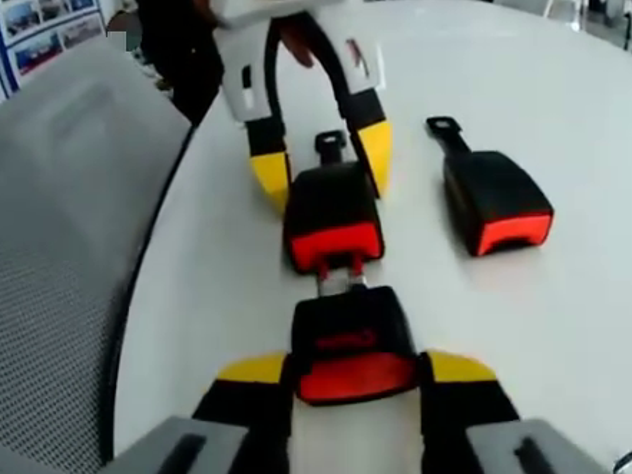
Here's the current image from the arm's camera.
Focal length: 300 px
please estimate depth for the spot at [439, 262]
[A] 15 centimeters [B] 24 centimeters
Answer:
[A] 15 centimeters
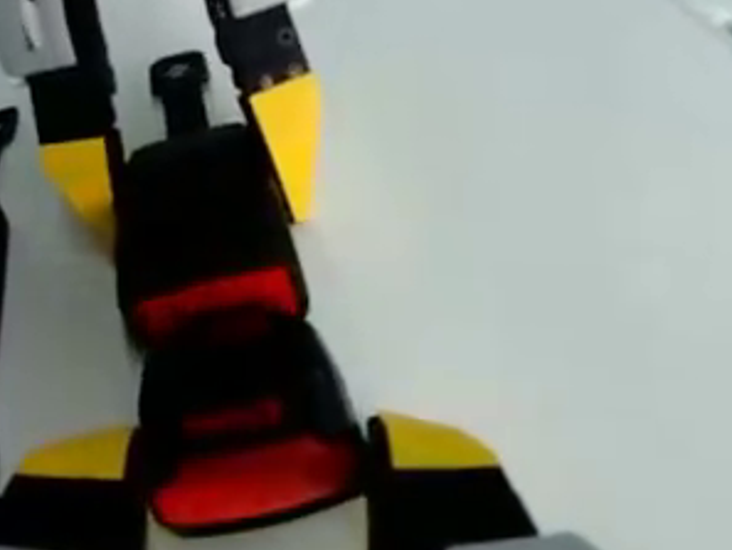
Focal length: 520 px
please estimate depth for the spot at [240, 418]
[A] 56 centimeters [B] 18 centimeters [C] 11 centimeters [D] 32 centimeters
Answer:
[C] 11 centimeters
